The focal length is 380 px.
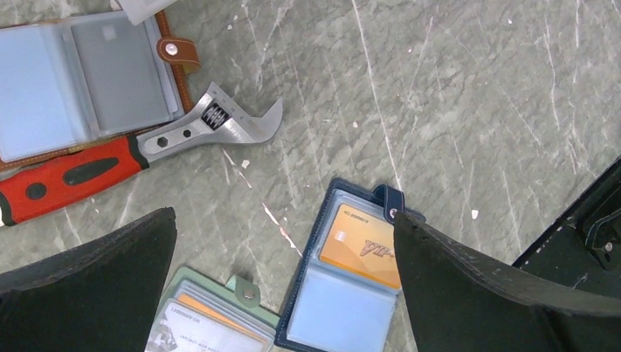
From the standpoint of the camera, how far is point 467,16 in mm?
405

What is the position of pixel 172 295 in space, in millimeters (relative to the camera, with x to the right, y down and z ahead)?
(-111, 96, 298)

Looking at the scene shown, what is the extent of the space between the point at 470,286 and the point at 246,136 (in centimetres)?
25.6

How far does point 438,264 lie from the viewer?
0.10 meters

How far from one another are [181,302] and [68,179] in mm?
128

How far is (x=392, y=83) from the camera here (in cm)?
37.6

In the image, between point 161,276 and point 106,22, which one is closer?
point 161,276

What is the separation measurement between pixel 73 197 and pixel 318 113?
0.704 ft

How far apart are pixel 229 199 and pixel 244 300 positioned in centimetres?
8.7

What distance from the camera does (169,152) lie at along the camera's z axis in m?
0.30

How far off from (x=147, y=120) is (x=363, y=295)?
0.24 metres

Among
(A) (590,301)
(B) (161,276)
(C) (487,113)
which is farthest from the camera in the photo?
(C) (487,113)

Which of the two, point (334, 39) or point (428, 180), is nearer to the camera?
point (334, 39)

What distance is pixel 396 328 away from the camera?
37.0cm

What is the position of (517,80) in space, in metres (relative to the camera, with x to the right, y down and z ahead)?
(0.229, -0.105, 0.422)

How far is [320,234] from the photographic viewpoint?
341mm

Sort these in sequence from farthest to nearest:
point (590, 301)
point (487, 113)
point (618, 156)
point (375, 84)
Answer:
point (618, 156), point (487, 113), point (375, 84), point (590, 301)

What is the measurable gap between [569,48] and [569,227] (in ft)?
0.68

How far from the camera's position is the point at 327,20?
358mm

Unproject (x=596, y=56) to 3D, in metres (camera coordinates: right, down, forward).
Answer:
(0.342, -0.143, 0.458)

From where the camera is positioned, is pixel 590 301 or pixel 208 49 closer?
pixel 590 301

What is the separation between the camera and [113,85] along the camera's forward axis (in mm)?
292

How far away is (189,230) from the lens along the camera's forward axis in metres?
0.32
